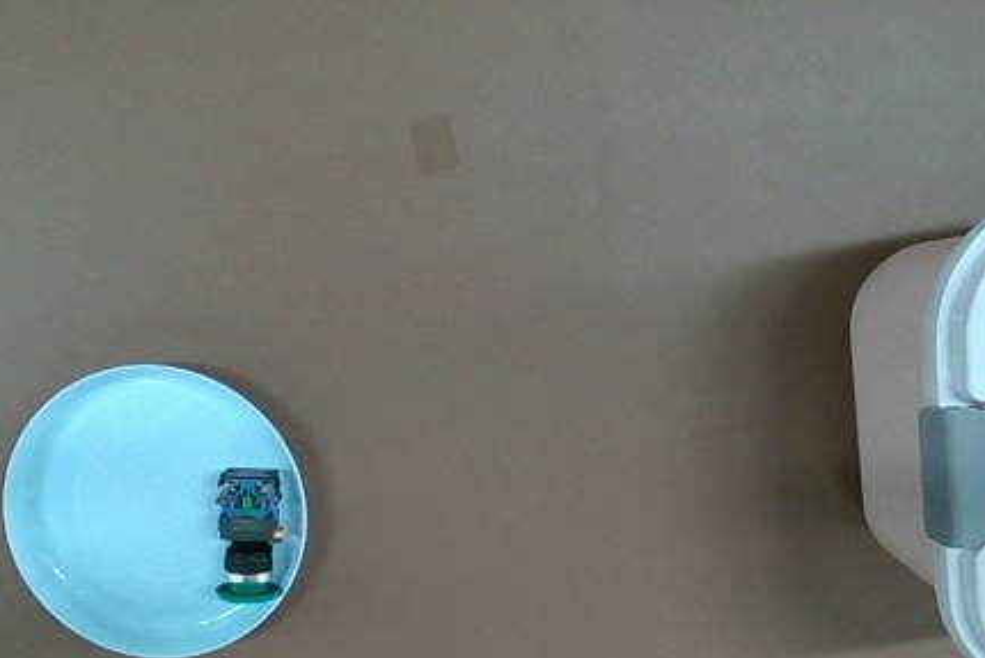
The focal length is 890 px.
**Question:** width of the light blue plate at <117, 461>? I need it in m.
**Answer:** Looks like 0.184 metres.

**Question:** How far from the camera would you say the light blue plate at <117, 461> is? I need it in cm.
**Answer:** Roughly 54.6 centimetres.

